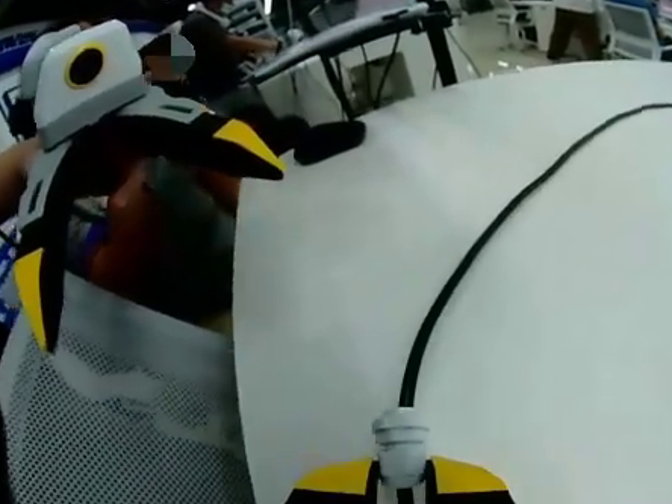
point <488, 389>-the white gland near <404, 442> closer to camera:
white gland near <404, 442>
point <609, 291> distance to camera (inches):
5.5
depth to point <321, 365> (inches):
7.6
